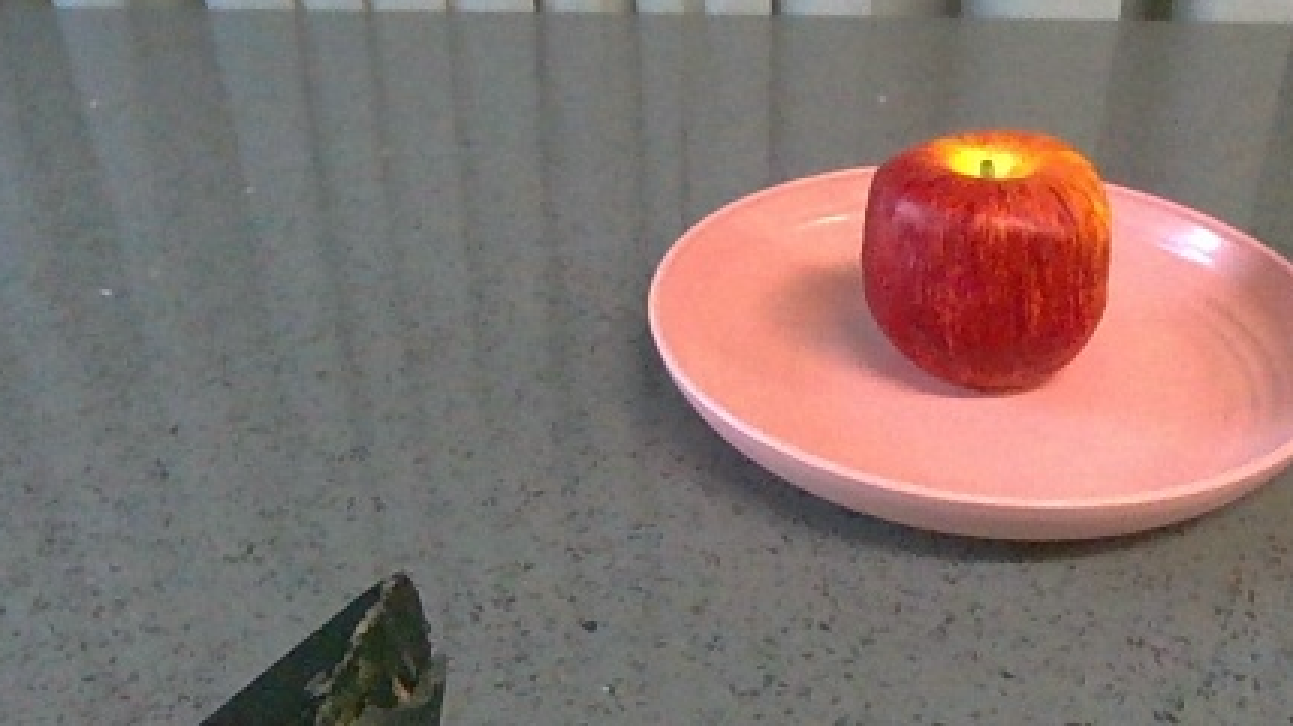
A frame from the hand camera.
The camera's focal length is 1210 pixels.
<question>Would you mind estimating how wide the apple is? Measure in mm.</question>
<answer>about 66 millimeters</answer>
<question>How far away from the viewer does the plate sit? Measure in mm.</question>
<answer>about 353 millimeters</answer>
